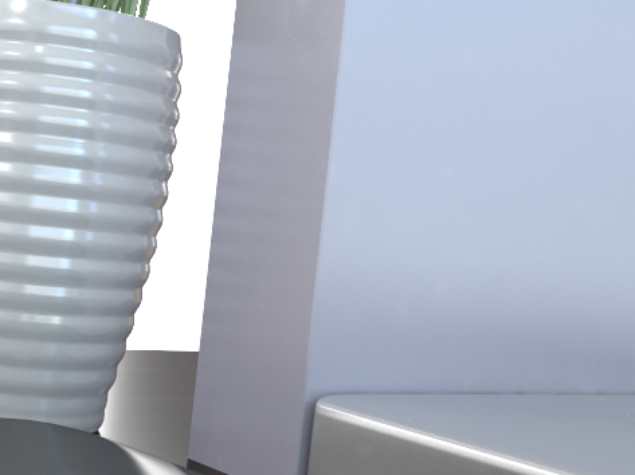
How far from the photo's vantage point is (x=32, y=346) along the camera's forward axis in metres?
0.67

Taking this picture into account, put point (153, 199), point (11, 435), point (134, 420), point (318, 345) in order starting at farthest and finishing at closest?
point (134, 420), point (153, 199), point (318, 345), point (11, 435)

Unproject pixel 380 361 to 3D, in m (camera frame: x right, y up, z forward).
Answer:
(0.03, -0.07, 0.63)

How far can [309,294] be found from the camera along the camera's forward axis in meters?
0.60

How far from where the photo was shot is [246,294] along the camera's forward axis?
642 mm

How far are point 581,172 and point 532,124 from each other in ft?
0.17

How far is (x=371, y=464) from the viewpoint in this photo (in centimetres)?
55

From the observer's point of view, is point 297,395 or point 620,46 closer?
point 297,395

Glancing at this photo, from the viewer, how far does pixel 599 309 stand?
0.74 m

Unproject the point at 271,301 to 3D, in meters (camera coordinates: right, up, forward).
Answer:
(-0.02, -0.03, 0.62)

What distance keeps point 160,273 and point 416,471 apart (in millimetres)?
6749

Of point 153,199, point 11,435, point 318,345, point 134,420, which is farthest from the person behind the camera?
point 134,420

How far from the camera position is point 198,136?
700 cm

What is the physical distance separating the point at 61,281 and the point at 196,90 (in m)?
6.48

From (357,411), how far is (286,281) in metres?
0.08

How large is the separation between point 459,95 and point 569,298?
152 millimetres

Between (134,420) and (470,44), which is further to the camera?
(134,420)

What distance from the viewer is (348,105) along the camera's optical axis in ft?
1.97

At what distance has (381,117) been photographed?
0.62m

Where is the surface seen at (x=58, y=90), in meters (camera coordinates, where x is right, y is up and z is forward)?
(-0.14, 0.08, 0.65)

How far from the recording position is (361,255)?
0.61 m

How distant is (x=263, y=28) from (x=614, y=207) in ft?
0.81

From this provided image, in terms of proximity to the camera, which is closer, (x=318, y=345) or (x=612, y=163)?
(x=318, y=345)
